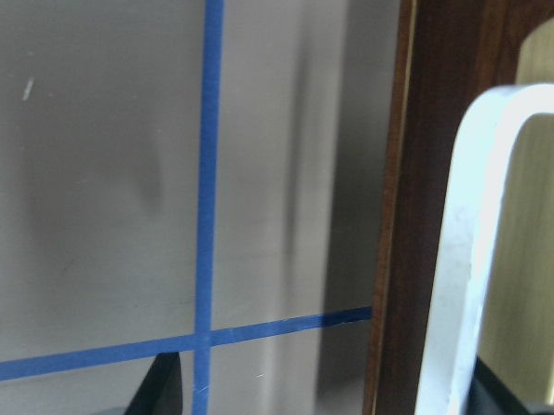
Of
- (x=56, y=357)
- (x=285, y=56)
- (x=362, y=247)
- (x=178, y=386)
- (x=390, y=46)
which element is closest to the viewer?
(x=178, y=386)

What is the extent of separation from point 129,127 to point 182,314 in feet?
0.35

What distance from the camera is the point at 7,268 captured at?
0.20 metres

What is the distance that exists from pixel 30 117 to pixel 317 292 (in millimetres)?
194

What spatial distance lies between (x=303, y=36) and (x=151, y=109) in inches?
3.83

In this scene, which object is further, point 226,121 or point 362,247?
point 362,247

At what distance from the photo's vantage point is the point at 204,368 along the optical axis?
26.2 cm

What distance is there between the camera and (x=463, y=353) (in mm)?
124

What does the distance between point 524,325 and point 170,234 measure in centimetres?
17.0

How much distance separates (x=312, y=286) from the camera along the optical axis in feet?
0.94

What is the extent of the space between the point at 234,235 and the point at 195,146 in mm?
57

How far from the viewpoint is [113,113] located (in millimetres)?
211

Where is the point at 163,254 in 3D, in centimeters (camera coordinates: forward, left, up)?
(23.6, 6.2, -2.6)

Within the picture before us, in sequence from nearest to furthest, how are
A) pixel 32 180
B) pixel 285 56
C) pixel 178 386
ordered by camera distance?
pixel 178 386
pixel 32 180
pixel 285 56

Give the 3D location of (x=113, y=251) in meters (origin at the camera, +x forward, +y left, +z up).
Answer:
(0.224, 0.085, -0.023)

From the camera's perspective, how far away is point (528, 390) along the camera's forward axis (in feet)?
0.51

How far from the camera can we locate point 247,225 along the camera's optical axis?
0.839 feet

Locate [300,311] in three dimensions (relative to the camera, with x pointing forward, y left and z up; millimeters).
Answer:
(286, -15, -69)

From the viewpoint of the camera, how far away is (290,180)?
26.3cm

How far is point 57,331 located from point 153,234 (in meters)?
0.07

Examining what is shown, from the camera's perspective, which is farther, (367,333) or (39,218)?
(367,333)

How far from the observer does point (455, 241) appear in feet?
0.41
